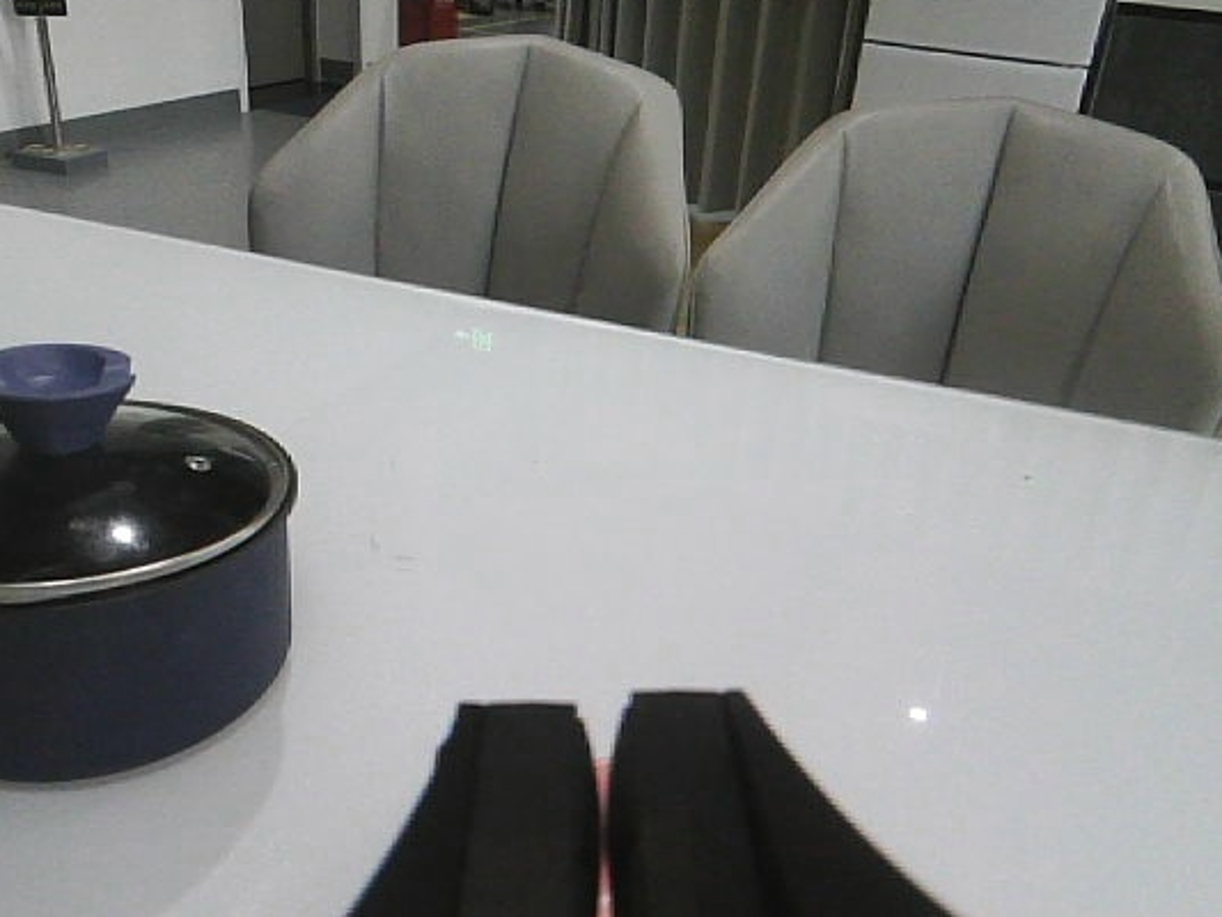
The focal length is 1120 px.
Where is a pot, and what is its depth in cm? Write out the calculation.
Position in the image: (72, 549)
Endpoints: (73, 345), (73, 778)
Size in pixels = 778 - 345 = 433 px
Physical size: about 16.7 cm
Depth = focal length * physical size / size in pixels = 1120 * 16.7 / 433 = 43.2 cm
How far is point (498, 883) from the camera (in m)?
0.081
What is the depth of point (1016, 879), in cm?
41.0
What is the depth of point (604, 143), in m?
1.100
